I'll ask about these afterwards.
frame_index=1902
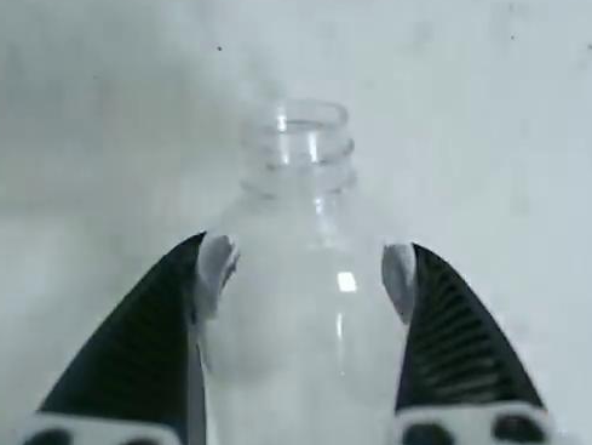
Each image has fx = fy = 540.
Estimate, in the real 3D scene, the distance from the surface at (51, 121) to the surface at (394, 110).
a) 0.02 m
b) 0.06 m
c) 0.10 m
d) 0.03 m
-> c) 0.10 m
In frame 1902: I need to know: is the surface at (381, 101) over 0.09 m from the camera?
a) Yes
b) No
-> a) Yes
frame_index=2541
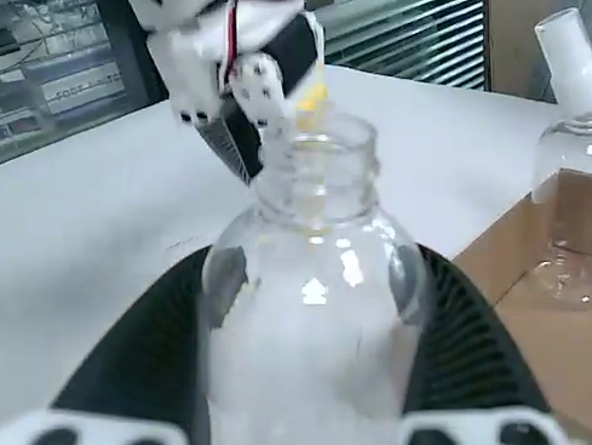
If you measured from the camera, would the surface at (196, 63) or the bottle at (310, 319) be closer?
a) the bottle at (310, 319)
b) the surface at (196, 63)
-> a) the bottle at (310, 319)
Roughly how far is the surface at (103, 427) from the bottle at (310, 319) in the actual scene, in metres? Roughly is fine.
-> 0.04 m
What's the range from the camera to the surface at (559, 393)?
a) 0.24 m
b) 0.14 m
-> a) 0.24 m
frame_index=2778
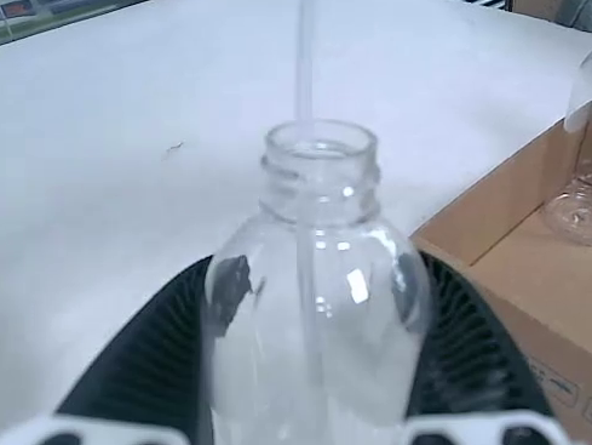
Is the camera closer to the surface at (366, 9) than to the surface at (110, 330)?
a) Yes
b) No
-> b) No
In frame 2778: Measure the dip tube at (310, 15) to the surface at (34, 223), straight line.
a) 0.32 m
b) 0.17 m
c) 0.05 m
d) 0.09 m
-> a) 0.32 m
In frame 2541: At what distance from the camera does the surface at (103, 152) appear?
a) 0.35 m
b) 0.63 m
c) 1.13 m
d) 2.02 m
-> b) 0.63 m
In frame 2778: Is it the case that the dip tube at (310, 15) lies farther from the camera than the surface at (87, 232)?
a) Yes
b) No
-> a) Yes
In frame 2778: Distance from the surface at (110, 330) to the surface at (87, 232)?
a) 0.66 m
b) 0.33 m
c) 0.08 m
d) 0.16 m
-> c) 0.08 m
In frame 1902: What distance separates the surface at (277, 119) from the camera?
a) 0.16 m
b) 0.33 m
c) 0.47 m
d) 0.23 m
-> a) 0.16 m
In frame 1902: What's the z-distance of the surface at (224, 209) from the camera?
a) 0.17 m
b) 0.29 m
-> a) 0.17 m
